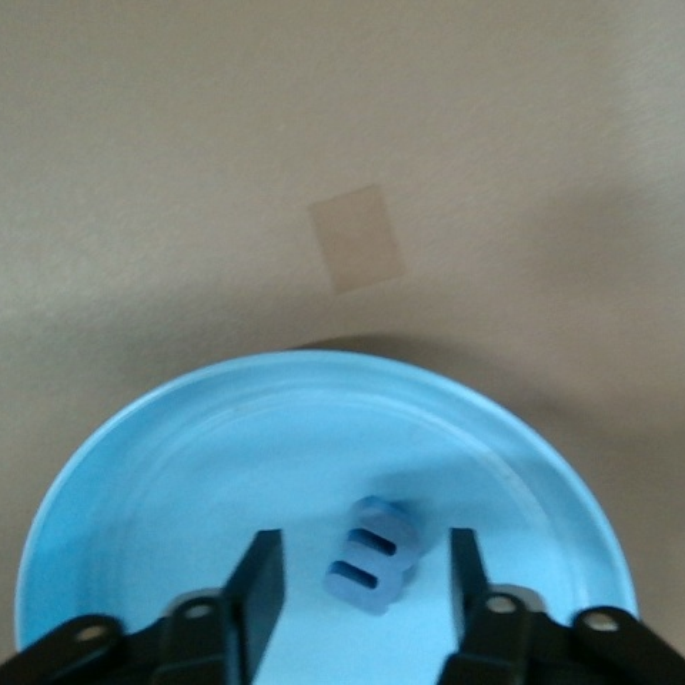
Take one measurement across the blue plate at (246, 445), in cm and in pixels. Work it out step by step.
Physical size ≈ 17.3 cm
Edge pixels: (36, 518), (604, 518)
Size in the image = 604 − 36 = 568 px
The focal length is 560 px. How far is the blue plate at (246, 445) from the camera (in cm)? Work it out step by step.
Depth = focal length × physical size ÷ size in the image = 560 × 17.3 ÷ 568 = 17.1 cm
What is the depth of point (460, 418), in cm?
17.3
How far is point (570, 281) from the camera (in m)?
0.176
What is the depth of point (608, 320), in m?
0.178
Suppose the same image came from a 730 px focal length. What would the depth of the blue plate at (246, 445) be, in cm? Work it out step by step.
Depth = focal length × physical size ÷ size in the image = 730 × 17.3 ÷ 568 = 22.2 cm
